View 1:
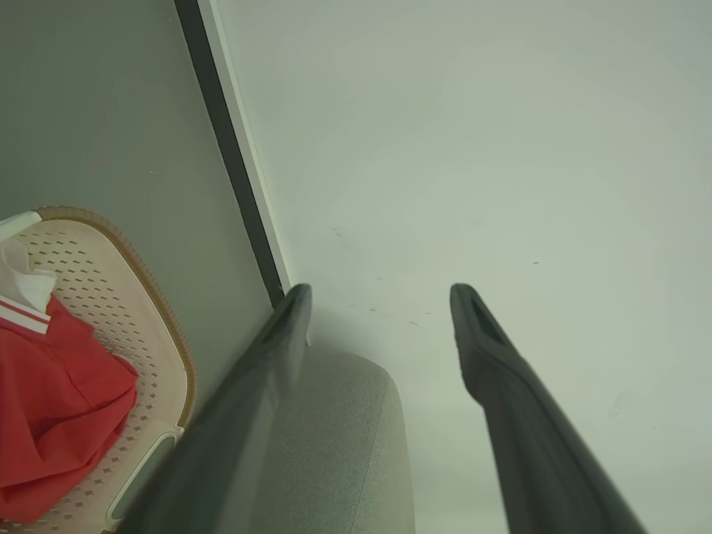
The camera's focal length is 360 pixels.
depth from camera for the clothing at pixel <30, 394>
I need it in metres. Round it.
0.34 m
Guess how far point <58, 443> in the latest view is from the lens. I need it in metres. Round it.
0.35 m
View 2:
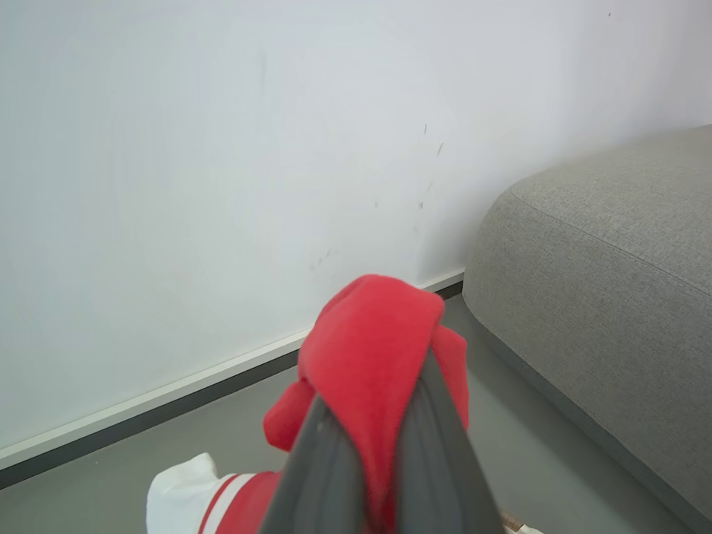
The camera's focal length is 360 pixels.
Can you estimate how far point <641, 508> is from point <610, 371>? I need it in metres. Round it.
0.24 m
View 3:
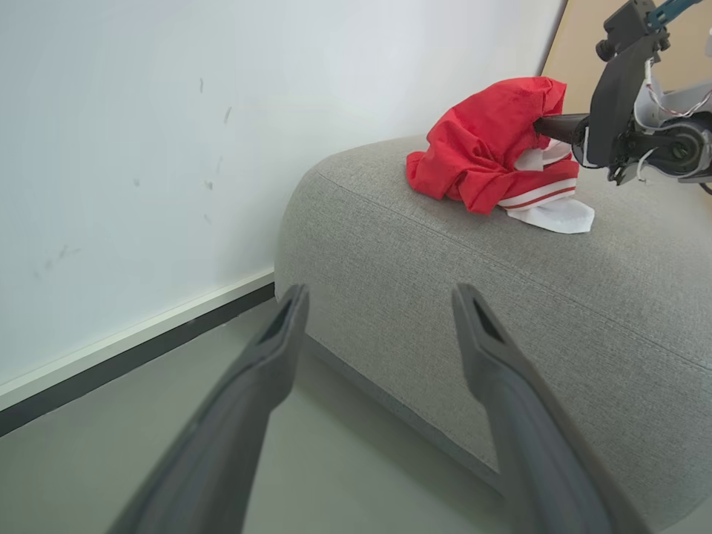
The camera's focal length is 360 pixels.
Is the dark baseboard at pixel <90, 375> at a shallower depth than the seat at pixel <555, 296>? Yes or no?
no
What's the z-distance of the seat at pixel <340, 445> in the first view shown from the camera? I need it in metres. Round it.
0.62 m
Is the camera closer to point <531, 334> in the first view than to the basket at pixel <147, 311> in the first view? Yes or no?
no
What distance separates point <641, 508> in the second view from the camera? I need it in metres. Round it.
0.45 m
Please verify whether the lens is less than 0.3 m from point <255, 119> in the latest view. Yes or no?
no
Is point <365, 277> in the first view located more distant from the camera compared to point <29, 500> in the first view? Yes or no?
yes
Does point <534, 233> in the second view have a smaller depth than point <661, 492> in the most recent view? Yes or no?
no
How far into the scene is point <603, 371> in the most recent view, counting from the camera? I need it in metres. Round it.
0.29 m
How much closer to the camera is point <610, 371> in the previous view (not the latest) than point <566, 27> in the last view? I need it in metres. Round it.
0.80 m
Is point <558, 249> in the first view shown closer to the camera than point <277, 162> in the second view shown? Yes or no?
no
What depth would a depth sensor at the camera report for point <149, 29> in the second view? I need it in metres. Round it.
0.35 m
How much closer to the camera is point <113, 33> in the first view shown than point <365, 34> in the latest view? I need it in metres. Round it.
0.10 m
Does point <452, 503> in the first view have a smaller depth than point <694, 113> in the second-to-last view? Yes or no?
no
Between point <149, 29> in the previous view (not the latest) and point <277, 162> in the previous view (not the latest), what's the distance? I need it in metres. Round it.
0.18 m
